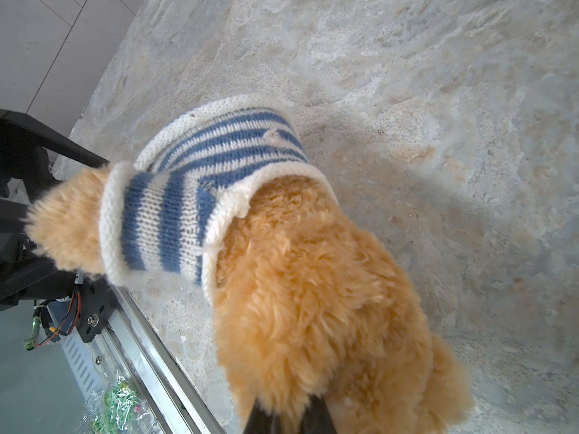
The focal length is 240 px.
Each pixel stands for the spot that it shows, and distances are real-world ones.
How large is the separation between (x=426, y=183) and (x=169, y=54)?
424 mm

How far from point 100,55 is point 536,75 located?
0.691 m

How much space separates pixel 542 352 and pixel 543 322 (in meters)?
0.019

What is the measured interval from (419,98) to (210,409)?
1.183ft

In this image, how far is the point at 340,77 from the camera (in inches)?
10.93

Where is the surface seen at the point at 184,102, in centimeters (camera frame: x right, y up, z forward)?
(-15.5, 15.5, 36.6)

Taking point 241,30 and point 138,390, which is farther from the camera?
point 241,30

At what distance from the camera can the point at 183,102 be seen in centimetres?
36.8

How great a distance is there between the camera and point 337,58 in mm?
284

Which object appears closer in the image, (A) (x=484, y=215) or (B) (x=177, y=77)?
(A) (x=484, y=215)

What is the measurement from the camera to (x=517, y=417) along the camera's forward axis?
0.164 m

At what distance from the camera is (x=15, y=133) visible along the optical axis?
0.192 metres

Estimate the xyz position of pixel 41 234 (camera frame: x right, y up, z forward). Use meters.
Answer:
(-0.124, -0.008, 0.119)

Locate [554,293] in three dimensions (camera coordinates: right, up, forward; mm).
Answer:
(186, -51, 173)

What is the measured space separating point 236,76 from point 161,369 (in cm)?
35.9

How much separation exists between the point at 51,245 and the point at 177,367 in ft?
0.719

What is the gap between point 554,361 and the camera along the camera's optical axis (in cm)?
16.5

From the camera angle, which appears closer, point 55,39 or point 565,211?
point 565,211

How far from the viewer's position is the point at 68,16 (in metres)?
0.460

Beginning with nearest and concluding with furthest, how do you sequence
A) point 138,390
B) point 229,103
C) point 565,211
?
point 229,103, point 565,211, point 138,390

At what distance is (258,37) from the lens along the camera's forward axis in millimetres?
338

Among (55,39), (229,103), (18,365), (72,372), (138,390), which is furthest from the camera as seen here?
(55,39)

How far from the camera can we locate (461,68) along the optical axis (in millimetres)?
233
